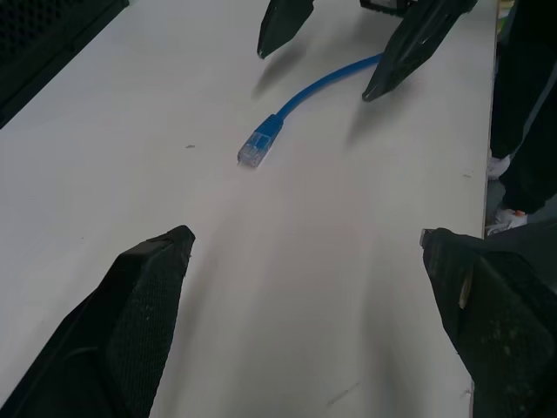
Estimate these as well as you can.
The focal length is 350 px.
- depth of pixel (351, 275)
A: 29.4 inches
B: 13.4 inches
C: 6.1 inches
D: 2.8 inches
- C: 6.1 inches
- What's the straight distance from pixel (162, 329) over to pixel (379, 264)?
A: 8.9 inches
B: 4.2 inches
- B: 4.2 inches
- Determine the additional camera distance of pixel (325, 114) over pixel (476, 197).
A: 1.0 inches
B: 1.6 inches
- B: 1.6 inches
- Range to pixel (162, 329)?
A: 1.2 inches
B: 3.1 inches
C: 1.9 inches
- B: 3.1 inches
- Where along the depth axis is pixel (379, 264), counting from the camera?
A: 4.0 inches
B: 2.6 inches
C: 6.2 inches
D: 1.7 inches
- C: 6.2 inches
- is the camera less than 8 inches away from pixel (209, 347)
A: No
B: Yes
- B: Yes
